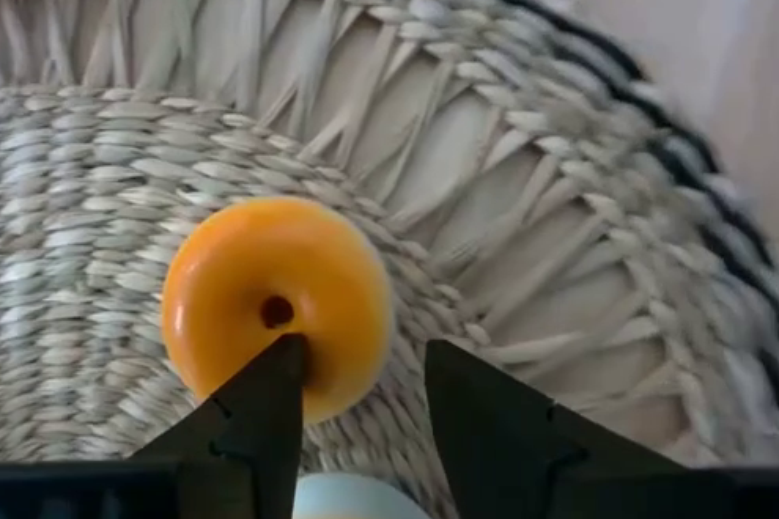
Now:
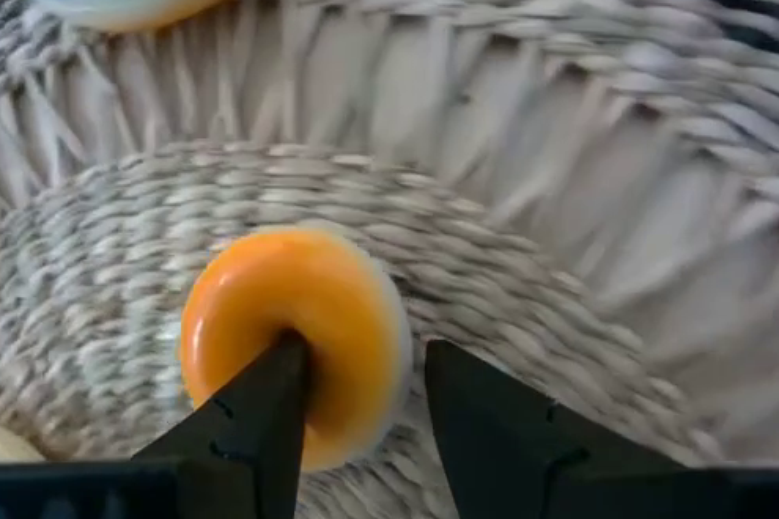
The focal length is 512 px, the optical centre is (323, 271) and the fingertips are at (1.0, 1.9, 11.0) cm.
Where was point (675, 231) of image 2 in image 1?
[452, 158]
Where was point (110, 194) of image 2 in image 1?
out of view
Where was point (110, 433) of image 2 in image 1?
out of view
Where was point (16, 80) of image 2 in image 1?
out of view
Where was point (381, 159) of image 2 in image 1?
[206, 101]
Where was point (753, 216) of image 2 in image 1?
[505, 142]
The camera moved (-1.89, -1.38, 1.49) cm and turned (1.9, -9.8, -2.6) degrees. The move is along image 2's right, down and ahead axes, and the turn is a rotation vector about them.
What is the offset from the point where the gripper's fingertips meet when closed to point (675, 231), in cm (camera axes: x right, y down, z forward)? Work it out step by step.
Same point in image 1: (452, 158)
Lens distortion: small
Without the rotation = (452, 158) rotated by (-1.9, 9.8, 2.6) degrees = (554, 178)
Parallax in x = 554 - 675 = -121 px
Pixels from centre = 554 - 323 = 231 px
Depth = (focal length * move right - pixels from centre * move ahead) / parallax = (512 * (-1.89) - 231 * 1.49) / (-121) = (-967.68 - 344.19) / (-121) = -1311.87 / (-121) = 10.8 cm
Right of the camera = (x - centre x) * depth / focal length = (675 - 323) * 10.8 / 512 = 7.4 cm
Down from the camera = (y - centre y) * depth / focal length = (231 - 271) * 10.8 / 512 = -0.8 cm
Offset = (right, down, depth) - fingertips = (7.4, -0.8, 10.8) - (1.0, 1.9, 11.0) = (6.4, -2.7, -0.2) cm
If I closed now, would that point be between the fingertips? no
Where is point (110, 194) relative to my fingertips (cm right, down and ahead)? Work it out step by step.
Same point in image 1: out of view, so can't triangulate
Depth ≈ 13.9 cm
Right of the camera = (x - centre x) * depth / focal length = (110 - 323) * 13.9 / 512 = -5.8 cm
Down from the camera = (y - centre y) * depth / focal length = (194 - 271) * 13.9 / 512 = -2.1 cm
Offset = (right, down, depth) - fingertips = (-5.8, -2.1, 13.9) - (1.0, 1.9, 11.0) = (-6.8, -4.0, 2.9) cm
If I closed now, would that point be between the fingertips? no
